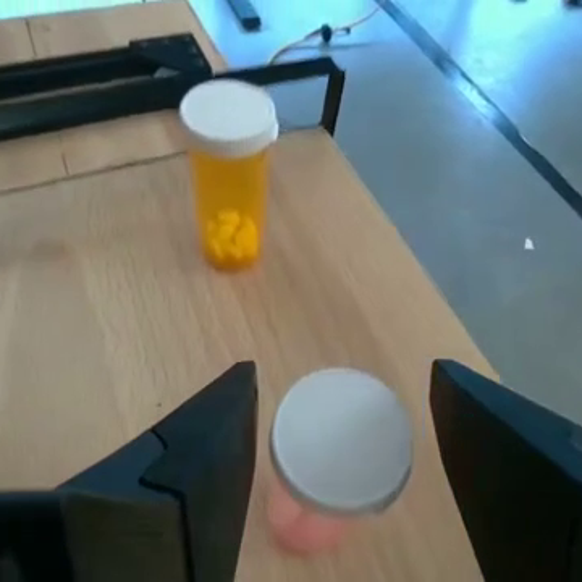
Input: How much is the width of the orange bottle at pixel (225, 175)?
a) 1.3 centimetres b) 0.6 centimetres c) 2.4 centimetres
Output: c
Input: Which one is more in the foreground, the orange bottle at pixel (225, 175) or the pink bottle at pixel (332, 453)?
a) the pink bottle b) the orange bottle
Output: a
